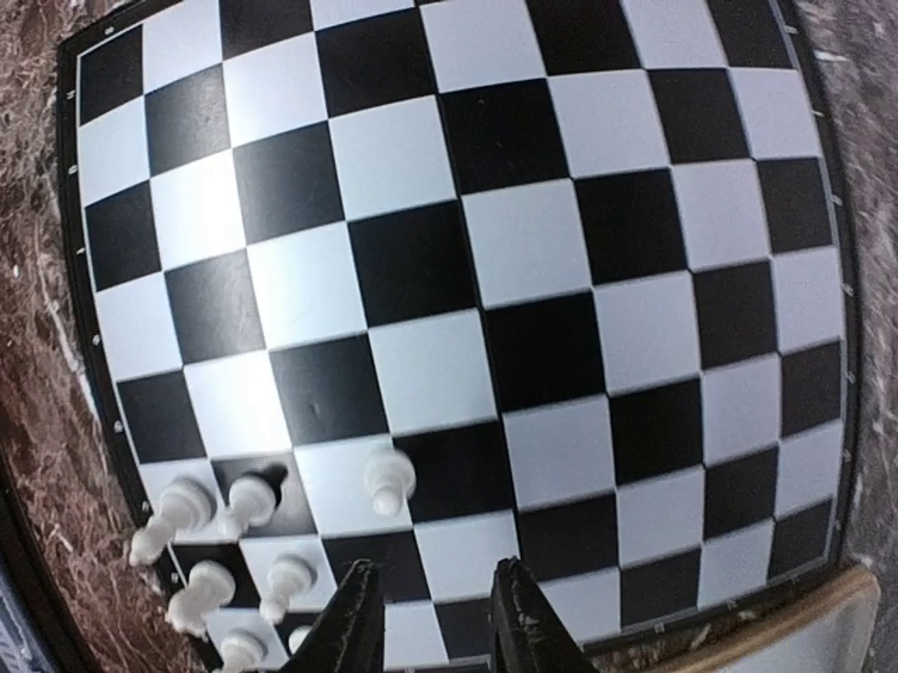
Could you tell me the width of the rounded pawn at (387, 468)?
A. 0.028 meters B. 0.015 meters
B
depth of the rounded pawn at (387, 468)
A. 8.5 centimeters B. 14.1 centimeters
B
